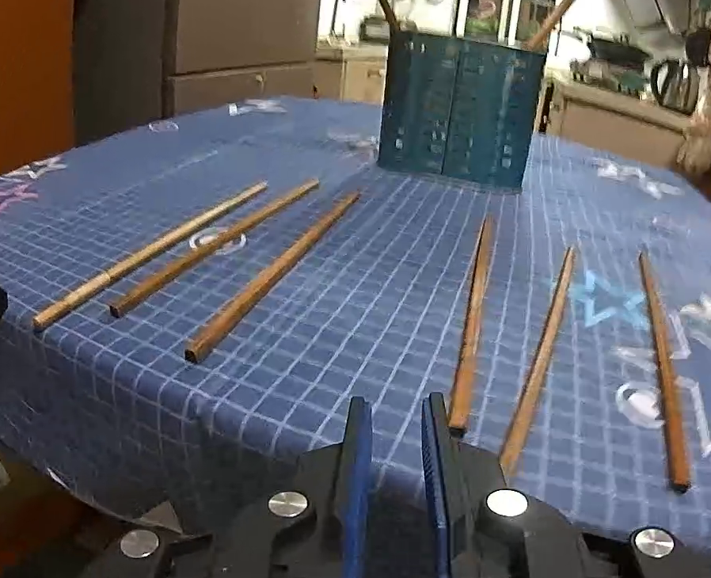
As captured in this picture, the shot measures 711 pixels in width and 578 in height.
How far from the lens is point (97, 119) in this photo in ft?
3.285

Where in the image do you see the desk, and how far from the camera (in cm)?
(95, 400), 19.2 cm

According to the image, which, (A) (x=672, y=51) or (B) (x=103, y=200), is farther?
(A) (x=672, y=51)

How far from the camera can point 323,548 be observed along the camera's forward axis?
0.235 feet

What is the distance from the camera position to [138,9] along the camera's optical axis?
842 millimetres

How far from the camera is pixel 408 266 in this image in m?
0.288

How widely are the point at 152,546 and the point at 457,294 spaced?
0.713ft

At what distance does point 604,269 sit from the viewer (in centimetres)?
30.5

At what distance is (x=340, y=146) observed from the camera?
21.29 inches

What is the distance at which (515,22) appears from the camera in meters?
3.064

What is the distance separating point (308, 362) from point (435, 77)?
0.319 metres

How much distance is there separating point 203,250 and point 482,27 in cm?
360.3

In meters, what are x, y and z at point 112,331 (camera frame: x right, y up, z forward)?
(-0.113, -0.020, 0.206)

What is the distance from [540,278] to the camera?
0.287m

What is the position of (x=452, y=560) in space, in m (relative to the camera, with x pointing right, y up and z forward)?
(0.015, -0.043, 0.067)

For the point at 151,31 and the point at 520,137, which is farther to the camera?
the point at 151,31

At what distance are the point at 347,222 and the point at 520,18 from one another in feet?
11.602

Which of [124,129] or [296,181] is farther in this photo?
[124,129]
